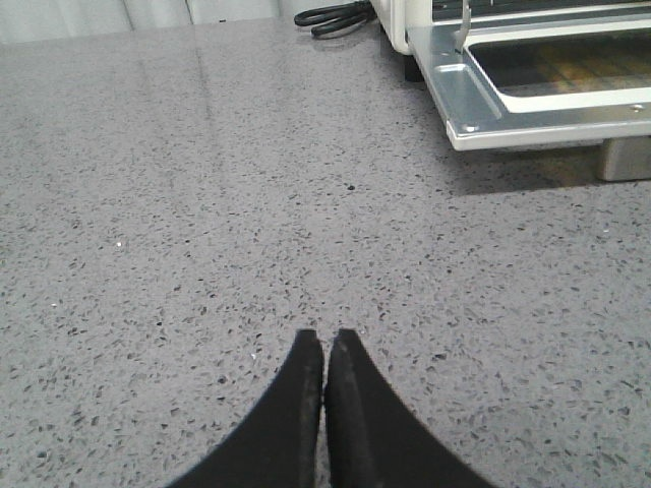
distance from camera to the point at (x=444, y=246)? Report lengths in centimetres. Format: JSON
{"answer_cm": 21.4}
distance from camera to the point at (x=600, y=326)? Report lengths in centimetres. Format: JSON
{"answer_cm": 17.2}
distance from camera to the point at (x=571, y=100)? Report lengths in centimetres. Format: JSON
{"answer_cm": 23.8}
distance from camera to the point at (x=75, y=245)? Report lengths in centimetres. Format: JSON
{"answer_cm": 24.2}
